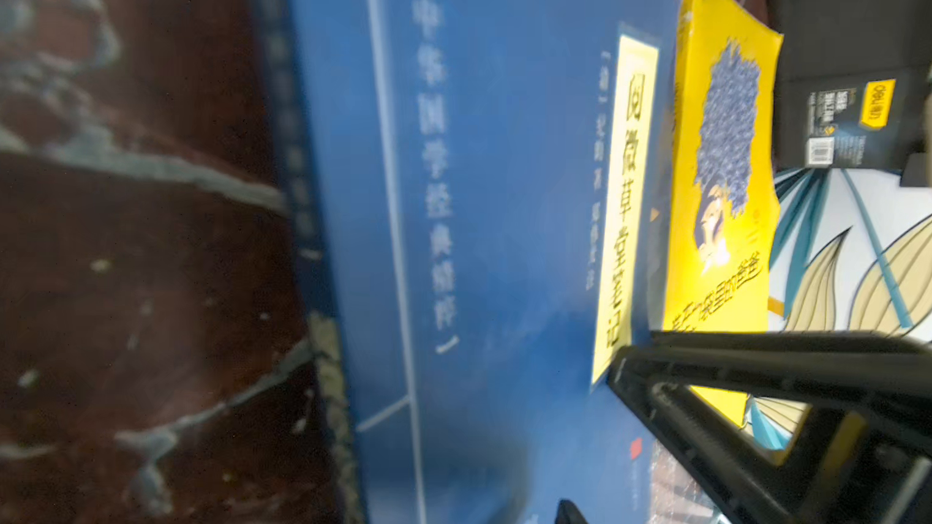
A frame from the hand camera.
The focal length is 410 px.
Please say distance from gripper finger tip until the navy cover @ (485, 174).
0.073 m.

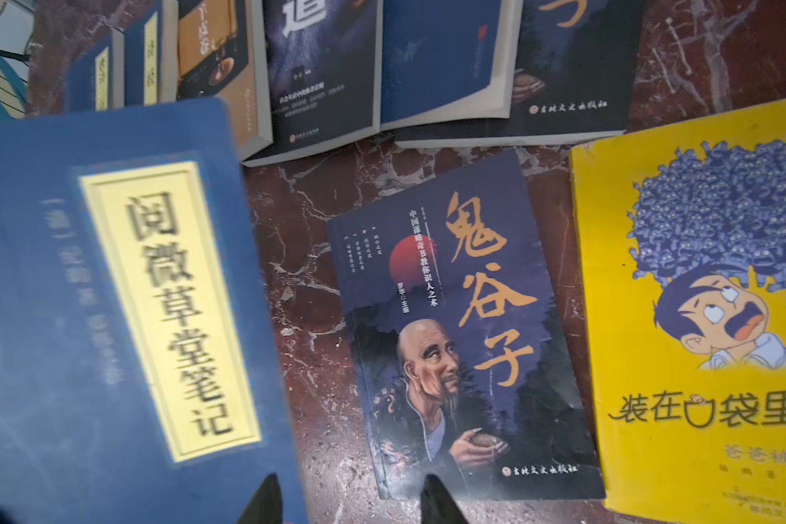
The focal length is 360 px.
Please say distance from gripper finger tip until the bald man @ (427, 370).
0.176 m.

